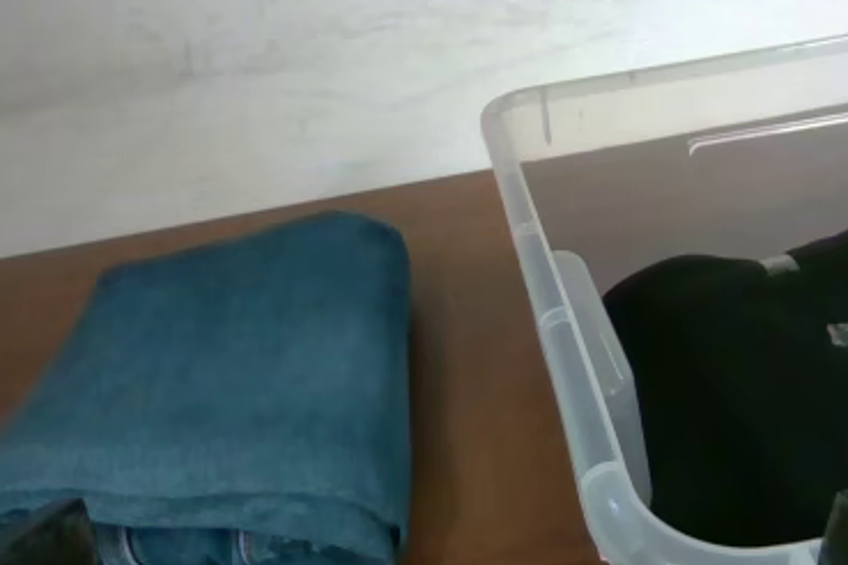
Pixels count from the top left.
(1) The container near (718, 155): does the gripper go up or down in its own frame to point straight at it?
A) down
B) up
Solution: A
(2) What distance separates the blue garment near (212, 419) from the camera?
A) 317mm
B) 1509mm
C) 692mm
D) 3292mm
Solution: A
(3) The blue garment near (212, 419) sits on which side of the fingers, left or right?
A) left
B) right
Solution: A
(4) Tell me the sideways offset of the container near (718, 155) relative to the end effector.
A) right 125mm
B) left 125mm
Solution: A
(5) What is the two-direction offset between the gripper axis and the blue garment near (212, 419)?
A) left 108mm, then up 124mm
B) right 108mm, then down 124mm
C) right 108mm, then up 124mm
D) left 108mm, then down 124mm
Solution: D
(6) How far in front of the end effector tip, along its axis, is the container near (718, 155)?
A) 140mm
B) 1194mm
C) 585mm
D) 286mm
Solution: D
